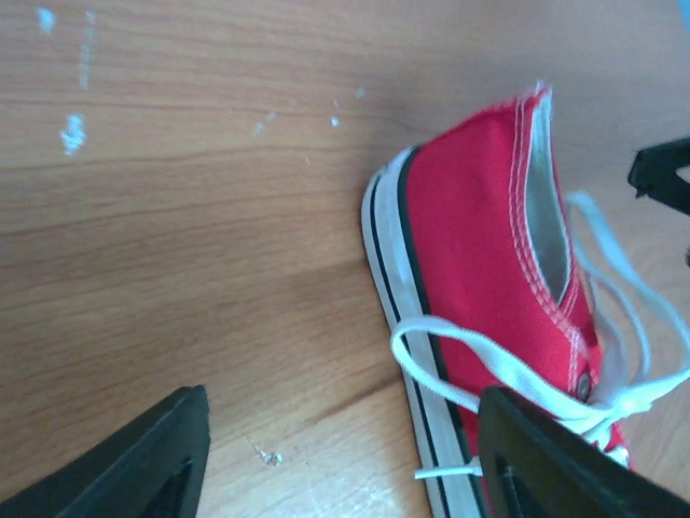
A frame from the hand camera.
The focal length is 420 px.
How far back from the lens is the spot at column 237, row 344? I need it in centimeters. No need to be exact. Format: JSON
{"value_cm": 14}

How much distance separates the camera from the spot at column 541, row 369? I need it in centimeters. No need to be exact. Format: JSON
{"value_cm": 14}

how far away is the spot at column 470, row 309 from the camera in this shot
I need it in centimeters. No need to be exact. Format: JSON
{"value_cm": 15}

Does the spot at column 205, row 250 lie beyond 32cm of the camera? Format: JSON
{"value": false}

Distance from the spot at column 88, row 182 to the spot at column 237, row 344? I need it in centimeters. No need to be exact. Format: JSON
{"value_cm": 7}

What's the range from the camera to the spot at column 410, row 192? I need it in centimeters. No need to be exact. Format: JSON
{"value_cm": 16}

